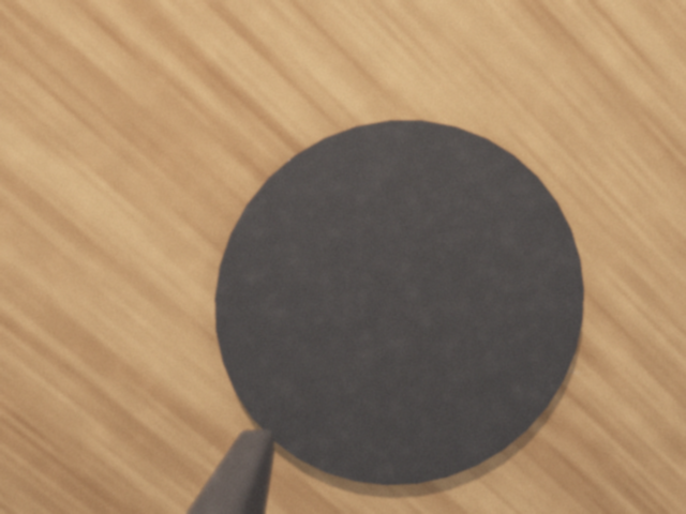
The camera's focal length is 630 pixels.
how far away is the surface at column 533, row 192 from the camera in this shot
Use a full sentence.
The camera sees the surface at column 533, row 192 at a depth of 164 mm.

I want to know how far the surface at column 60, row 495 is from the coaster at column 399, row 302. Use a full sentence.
As the crow flies, the surface at column 60, row 495 to the coaster at column 399, row 302 is 104 mm.

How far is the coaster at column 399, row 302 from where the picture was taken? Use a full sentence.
Looking through the camera, the coaster at column 399, row 302 is about 166 mm away.

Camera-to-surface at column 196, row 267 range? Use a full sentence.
Measured from the camera, the surface at column 196, row 267 is 163 mm away.

